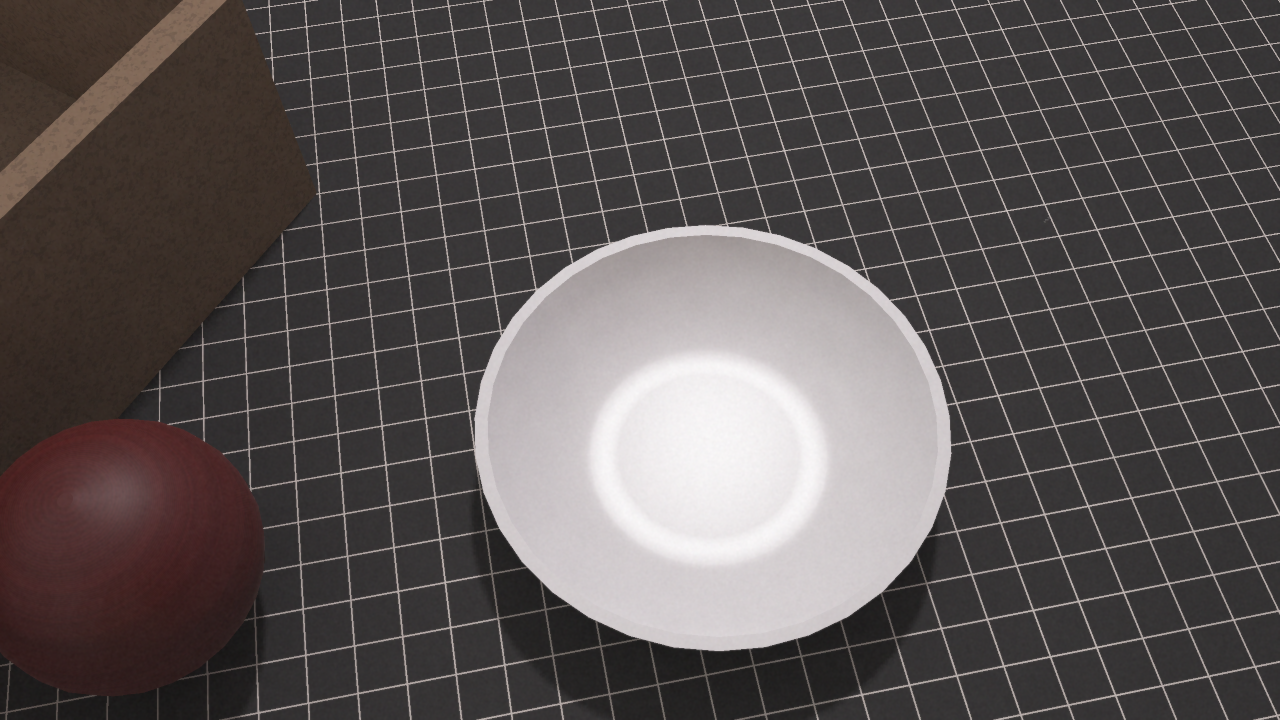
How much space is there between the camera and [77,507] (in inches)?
9.09

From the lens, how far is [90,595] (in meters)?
0.23

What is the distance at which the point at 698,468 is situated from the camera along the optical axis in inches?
11.52

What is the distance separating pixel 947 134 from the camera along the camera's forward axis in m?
0.35

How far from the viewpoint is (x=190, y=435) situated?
0.26m

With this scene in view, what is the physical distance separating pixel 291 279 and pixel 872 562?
0.17m

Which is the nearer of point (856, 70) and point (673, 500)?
point (673, 500)

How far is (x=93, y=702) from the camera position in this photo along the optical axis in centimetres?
27.0

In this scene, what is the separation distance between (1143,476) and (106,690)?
0.784 ft

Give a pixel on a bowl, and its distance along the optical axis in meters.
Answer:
[712, 438], 0.297 meters

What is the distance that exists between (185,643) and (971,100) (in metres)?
0.26

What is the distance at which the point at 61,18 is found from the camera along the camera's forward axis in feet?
1.04

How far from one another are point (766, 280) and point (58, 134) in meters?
0.17

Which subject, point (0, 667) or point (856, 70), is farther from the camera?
point (856, 70)

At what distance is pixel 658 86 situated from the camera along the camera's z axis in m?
0.36

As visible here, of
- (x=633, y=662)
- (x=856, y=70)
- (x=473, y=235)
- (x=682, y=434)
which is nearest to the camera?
(x=633, y=662)

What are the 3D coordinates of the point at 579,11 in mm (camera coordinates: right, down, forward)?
(-19, -108, 376)

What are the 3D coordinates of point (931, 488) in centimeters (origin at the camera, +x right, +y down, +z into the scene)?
(6.5, 2.9, 26.9)
